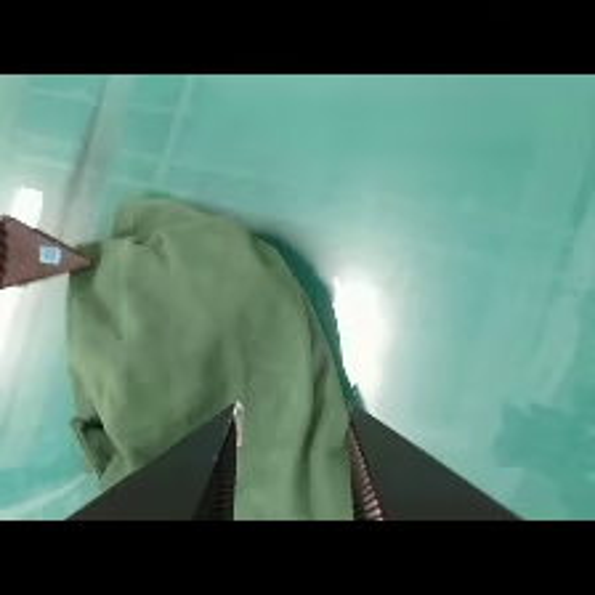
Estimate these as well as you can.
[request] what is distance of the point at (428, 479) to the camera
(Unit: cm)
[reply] 11.9
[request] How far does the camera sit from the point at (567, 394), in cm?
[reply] 36.0
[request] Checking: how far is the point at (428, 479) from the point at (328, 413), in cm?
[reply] 26.2
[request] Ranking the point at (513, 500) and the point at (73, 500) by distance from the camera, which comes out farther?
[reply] point at (73, 500)
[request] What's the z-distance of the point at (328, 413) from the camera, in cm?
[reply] 38.1
